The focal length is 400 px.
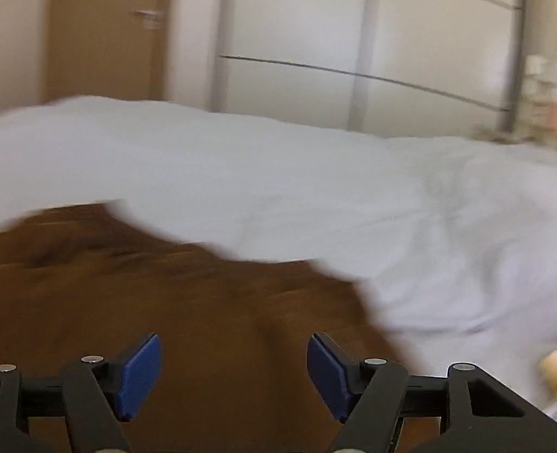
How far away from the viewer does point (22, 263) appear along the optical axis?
252mm

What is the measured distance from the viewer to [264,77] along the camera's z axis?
2111 mm

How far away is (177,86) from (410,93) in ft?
4.208

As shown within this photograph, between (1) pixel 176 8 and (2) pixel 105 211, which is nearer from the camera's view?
(2) pixel 105 211

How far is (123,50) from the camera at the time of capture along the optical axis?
2.013 meters

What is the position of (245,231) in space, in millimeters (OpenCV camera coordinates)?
(-37, 6, 450)

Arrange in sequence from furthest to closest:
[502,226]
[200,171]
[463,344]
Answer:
[200,171], [502,226], [463,344]

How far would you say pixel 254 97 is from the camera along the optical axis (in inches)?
84.92

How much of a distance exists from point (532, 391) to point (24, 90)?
265.4cm

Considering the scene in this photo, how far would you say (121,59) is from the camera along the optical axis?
203.4 cm

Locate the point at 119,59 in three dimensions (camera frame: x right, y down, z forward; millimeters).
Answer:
(-882, -974, 2035)

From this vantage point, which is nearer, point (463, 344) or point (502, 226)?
point (463, 344)

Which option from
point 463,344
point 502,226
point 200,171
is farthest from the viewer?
point 200,171

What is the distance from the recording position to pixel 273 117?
218.9 centimetres

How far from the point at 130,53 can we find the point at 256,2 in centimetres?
75.7

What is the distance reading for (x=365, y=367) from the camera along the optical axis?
9.8cm

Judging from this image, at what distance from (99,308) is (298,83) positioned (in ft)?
6.739

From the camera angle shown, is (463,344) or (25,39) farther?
(25,39)

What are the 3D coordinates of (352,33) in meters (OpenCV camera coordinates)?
(0.418, -1.033, 1.962)

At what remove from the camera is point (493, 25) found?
1817 mm

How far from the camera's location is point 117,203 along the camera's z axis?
0.456 metres

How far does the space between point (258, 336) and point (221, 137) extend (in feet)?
2.121

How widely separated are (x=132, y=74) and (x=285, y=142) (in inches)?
63.61
